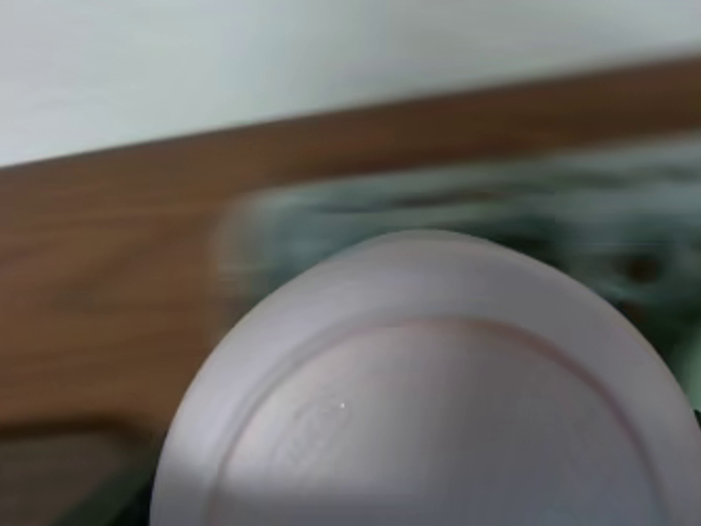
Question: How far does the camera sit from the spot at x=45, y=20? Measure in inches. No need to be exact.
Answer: 15 inches

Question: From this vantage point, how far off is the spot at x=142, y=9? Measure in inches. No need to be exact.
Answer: 15 inches

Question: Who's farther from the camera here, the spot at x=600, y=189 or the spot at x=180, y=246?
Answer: The spot at x=180, y=246

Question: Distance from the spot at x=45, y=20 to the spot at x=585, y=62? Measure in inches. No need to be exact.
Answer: 13 inches

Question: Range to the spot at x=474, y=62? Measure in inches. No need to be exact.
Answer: 18 inches

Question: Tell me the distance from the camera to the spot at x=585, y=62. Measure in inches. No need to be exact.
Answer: 18 inches

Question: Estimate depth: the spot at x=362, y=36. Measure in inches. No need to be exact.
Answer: 16 inches

